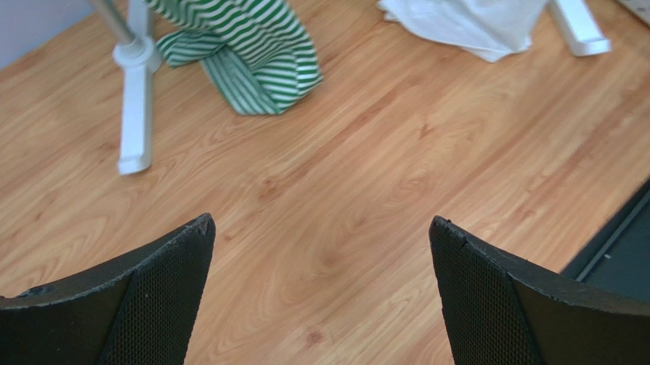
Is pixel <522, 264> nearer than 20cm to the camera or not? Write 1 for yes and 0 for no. 1
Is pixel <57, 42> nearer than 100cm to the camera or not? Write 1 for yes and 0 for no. 1
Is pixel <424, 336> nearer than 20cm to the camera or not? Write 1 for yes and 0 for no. 0
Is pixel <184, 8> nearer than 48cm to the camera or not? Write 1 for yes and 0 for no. 1
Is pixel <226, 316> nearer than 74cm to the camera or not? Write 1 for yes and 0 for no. 1
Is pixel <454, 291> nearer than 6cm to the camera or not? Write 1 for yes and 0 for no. 0
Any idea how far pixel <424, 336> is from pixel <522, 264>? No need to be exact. 29cm
